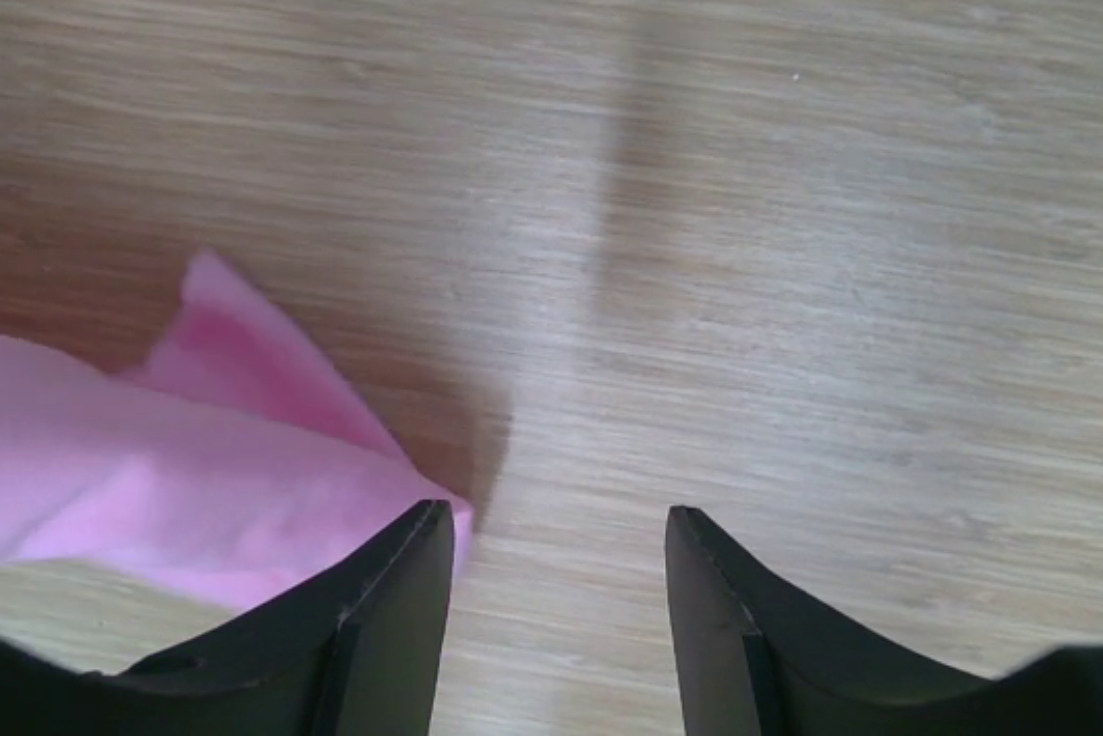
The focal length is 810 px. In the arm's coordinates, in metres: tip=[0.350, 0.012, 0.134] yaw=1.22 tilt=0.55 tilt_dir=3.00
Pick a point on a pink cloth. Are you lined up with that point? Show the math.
Pink cloth: pixel (222, 471)
Spot straight below the gripper: (609, 353)
Gap right in the picture ≈ -0.112 m
Gap up in the picture ≈ -0.029 m
Picture right, in the arm's axes = (cos(yaw), sin(yaw)) = (cos(1.22), sin(1.22)) = (0.344, 0.939)
Picture up, in the arm's axes = (-sin(yaw), cos(yaw)) = (-0.939, 0.344)
Move = gap right · picture right + gap up · picture up = -0.112 · (0.344, 0.939) + (-0.029) · (-0.939, 0.344) = (-0.011, -0.115) m
New position = tip + move = (0.350, 0.012) + (-0.011, -0.115) = (0.339, -0.103) m
Length of the move = √((-0.011)² + (-0.115)²) = 0.116 m
Lined up (within 0.02 m)? 0.116 ≥ 0.02, so no
